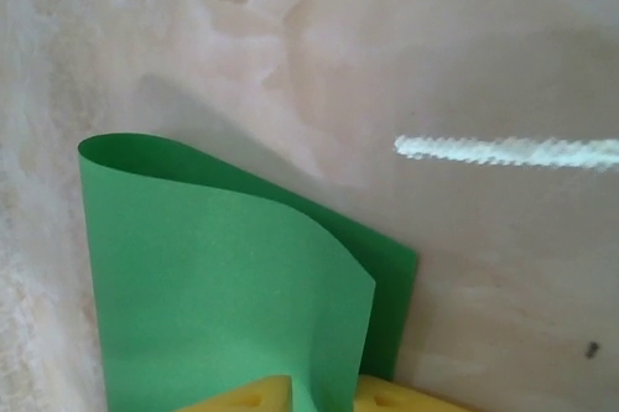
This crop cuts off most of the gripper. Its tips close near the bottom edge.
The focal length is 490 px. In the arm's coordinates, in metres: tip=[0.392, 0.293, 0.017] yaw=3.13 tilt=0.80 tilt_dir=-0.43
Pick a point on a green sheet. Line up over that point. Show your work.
Green sheet: at (227, 286)
Where the gripper would land: (321, 397)
Error right in the picture: about -0.029 m
Error up in the picture: about 0.017 m
Picture right, in the arm's axes = (cos(yaw), sin(yaw)) = (cos(3.13), sin(3.13)) = (-1.000, 0.012)
Picture up, in the arm's axes = (-sin(yaw), cos(yaw)) = (-0.012, -1.000)
Move = error right * picture right + error up * picture up = -0.029 * (-1.000, 0.012) + 0.017 * (-0.012, -1.000) = (0.029, -0.017) m
New position = tip + move = (0.392, 0.293) + (0.029, -0.017) = (0.421, 0.276) m
Distance to move = sqrt(0.029^2 + (-0.017)^2) = 0.034 m
Already lined up (within 0.02 m)? 0.034 >= 0.02, so no
